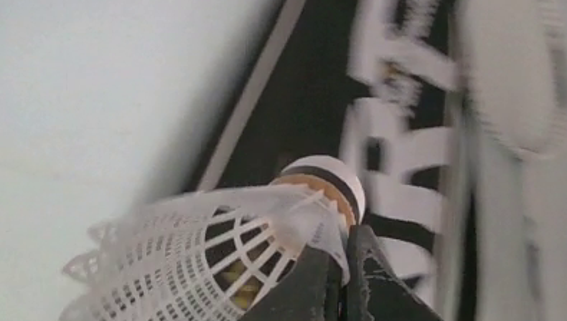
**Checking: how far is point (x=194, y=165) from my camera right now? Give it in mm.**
336

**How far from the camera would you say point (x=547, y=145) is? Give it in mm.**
599

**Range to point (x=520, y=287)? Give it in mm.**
523

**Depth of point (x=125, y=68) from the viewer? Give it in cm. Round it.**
32

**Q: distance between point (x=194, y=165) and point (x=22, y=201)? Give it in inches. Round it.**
3

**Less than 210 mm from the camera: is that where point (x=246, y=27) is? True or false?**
false

